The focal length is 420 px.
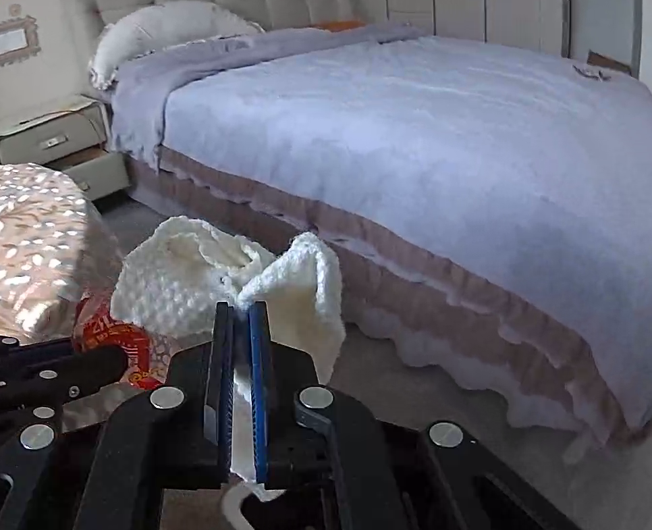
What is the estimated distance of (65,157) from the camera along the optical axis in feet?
4.279

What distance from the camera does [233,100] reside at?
94.3 centimetres

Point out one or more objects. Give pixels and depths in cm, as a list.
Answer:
- bedside cabinet (54, 146): 122.6 cm
- wrapper (121, 341): 16.0 cm
- crumpled white paper tissue (174, 281): 12.9 cm

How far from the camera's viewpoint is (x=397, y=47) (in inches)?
64.15

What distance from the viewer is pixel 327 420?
76 millimetres

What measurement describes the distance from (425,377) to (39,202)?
2.579 feet

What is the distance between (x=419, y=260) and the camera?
71.6 cm

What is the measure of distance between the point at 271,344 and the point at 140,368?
0.302ft

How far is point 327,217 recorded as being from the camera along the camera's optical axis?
83.7 centimetres

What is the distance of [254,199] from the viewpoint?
968 mm

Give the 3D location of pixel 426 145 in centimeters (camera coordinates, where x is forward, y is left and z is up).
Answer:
(66.5, -17.4, 19.4)

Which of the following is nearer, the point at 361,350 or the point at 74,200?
the point at 74,200

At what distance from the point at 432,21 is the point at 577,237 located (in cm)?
299.6

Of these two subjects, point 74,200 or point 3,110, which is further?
point 3,110

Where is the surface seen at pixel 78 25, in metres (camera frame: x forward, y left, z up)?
(1.266, 0.979, 0.975)

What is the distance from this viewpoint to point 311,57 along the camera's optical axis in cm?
136.1

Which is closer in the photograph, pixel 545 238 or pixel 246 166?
pixel 545 238

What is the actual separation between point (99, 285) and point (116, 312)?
10.27 inches
